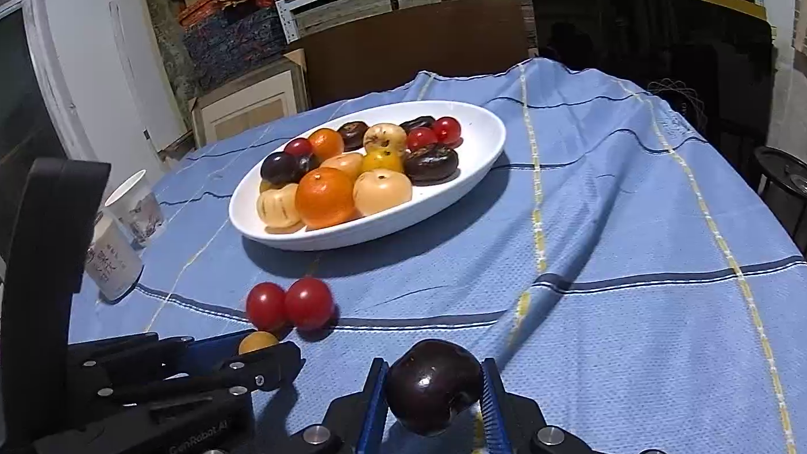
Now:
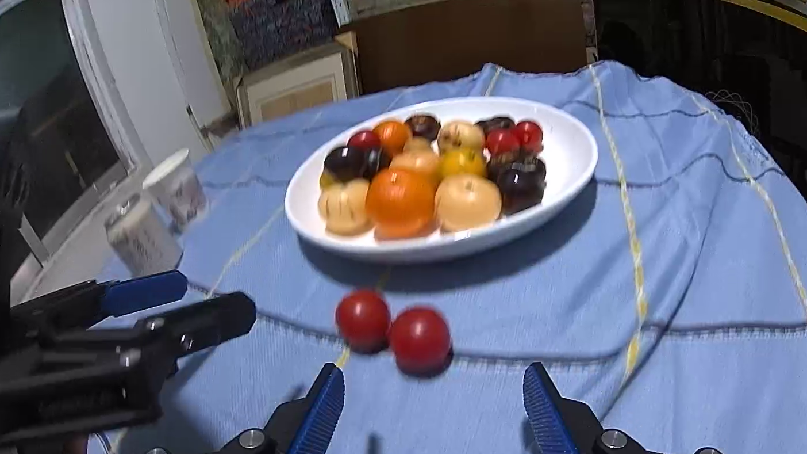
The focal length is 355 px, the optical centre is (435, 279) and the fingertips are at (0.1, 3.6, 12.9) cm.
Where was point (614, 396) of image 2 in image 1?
[507, 347]
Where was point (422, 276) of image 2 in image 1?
[345, 260]
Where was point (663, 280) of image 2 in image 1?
[561, 241]
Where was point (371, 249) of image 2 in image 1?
[297, 239]
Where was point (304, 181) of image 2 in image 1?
[246, 189]
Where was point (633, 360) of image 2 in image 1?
[524, 311]
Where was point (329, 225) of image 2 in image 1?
[267, 225]
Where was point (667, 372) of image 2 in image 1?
[569, 324]
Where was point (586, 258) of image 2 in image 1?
[492, 231]
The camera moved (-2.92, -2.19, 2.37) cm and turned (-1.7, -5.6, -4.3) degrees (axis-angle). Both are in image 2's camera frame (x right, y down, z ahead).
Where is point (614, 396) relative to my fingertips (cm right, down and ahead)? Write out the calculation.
In image 1: (507, 347)
Lens distortion: too large to triangulate
Depth by eye ~ 13.1 cm
Right of the camera ~ 7.6 cm
Down from the camera ~ 4.9 cm
Offset = (right, down, depth) - fingertips = (7.6, 4.9, 13.1) - (0.1, 3.6, 12.9) = (7.5, 1.3, 0.2) cm
Would closing now pinch that exact spot? no
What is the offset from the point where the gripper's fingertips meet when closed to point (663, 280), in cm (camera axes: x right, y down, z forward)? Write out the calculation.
In image 1: (561, 241)
Lens distortion: too large to triangulate
Depth by eye ~ 16.4 cm
Right of the camera ~ 12.4 cm
Down from the camera ~ 0.0 cm
Offset = (right, down, depth) - fingertips = (12.4, 0.0, 16.4) - (0.1, 3.6, 12.9) = (12.3, -3.6, 3.5) cm
Would closing now pinch that exact spot? no
